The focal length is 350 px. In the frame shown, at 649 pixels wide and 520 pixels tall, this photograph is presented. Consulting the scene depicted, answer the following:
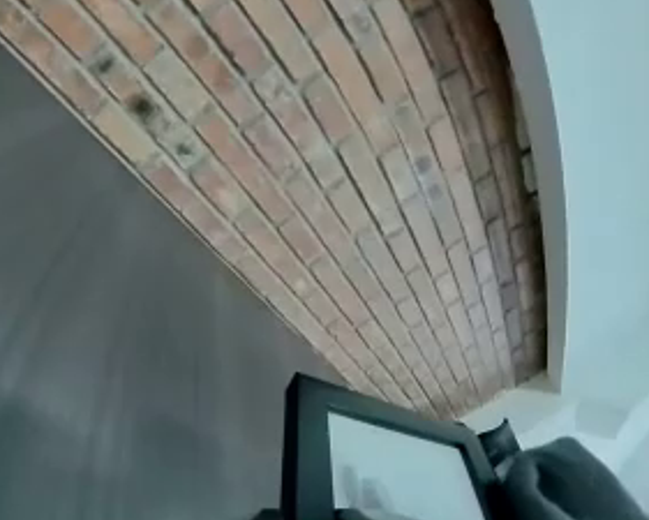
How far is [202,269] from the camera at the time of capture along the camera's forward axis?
59.4 cm

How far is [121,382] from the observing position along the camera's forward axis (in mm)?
277

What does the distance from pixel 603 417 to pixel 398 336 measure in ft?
3.501

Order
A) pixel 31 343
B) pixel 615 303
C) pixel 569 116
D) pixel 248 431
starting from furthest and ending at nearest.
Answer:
pixel 615 303 → pixel 569 116 → pixel 248 431 → pixel 31 343

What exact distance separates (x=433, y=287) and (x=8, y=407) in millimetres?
890

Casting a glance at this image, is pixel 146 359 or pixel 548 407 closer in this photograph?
pixel 146 359

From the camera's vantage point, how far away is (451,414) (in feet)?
4.324

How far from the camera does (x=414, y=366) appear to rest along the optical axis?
1.063m

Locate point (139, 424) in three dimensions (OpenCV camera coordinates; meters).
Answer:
(-0.165, 0.139, 0.262)

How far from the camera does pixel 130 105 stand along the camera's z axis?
52.4 cm

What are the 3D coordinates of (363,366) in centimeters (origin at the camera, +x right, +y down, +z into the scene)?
(11.8, 31.3, 99.7)

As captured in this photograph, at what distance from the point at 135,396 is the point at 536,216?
97.6cm

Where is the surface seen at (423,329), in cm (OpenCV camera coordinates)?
(29.1, 19.5, 98.2)

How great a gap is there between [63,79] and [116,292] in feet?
1.288

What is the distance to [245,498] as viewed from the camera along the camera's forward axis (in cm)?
31.3

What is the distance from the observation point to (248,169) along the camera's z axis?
635mm

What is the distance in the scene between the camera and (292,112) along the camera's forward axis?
606 mm

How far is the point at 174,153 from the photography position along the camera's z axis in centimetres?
58.3

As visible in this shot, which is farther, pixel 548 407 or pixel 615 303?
pixel 548 407

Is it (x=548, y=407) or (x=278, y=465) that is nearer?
(x=278, y=465)

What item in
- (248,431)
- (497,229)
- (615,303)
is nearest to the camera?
(248,431)

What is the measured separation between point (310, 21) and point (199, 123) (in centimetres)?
24.3

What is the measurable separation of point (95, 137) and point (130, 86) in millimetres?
100
